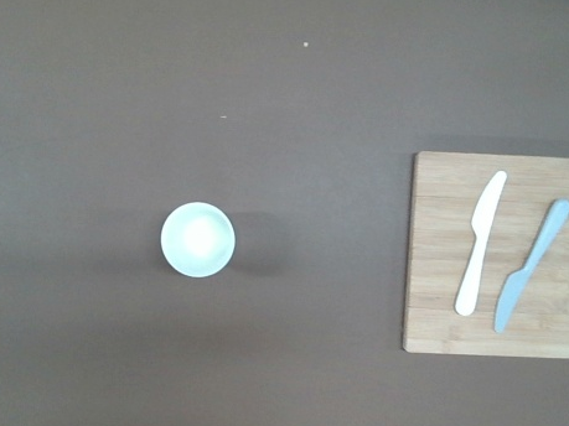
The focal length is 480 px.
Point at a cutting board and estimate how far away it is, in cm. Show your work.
Location: (547, 259)
Opposite edges: (539, 357), (548, 158)
Apparent size = √((548 - 539)² + (357 - 158)²) = 199 px
Real size ≈ 23.7 cm
Depth = focal length · real size / apparent size = 480 · 23.7 / 199 = 57.2 cm
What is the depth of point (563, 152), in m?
0.562
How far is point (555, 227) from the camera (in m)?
0.557
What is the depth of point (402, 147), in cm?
56.1
